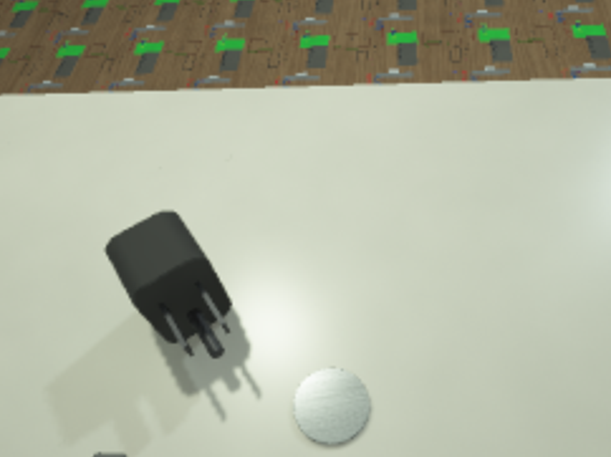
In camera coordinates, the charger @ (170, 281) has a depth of 15.4 centimeters.
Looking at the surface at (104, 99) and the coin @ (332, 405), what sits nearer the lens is the coin @ (332, 405).
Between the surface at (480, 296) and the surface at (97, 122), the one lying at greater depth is the surface at (97, 122).
